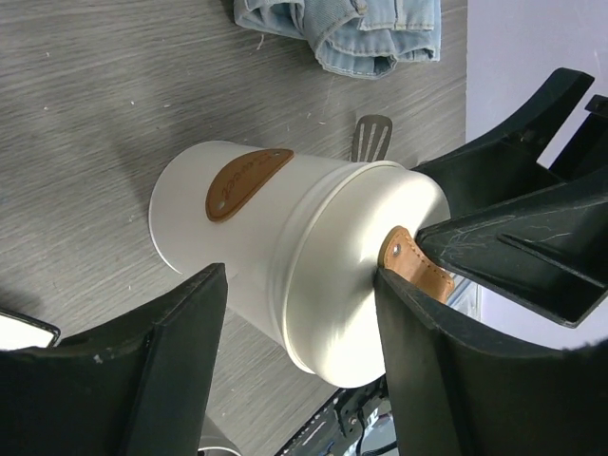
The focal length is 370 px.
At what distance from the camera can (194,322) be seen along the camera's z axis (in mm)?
106

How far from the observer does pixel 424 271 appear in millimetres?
164

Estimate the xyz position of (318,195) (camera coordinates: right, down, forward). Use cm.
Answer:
(0.6, -1.5, 16.2)

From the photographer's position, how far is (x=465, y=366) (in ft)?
0.217

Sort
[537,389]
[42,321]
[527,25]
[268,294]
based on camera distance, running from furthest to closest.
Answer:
[527,25], [42,321], [268,294], [537,389]

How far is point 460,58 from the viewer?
0.473m

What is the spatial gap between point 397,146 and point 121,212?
30.1 cm

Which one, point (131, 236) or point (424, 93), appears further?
point (424, 93)

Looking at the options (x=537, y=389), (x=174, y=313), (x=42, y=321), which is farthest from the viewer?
(x=42, y=321)

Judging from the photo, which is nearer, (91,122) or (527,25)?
(91,122)

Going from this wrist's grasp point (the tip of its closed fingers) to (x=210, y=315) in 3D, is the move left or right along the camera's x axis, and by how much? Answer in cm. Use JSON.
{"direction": "left", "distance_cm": 2.9}

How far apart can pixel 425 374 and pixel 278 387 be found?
12.78 inches

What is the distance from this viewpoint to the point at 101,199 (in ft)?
0.733

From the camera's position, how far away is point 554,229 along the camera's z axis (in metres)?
0.156

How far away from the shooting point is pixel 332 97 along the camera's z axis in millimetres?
335

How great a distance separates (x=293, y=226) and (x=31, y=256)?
6.12 inches

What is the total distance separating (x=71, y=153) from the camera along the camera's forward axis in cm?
20.7

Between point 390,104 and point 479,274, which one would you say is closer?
point 479,274

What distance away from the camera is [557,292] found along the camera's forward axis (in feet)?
0.556

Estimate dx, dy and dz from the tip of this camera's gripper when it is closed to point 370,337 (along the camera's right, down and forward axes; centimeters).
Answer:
(3.1, 2.9, 1.1)

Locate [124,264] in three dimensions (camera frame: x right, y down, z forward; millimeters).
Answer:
(-117, 23, 243)

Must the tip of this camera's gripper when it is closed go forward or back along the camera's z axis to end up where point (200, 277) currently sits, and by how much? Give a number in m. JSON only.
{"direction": "back", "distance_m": 0.025}

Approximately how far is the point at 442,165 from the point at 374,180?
0.070 m

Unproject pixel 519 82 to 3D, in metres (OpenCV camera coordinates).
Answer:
(0.293, -0.201, 0.503)

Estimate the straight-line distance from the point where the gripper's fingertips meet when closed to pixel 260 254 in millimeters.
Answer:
26

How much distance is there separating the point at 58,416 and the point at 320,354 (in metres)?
0.107

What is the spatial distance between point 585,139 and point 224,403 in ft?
1.090
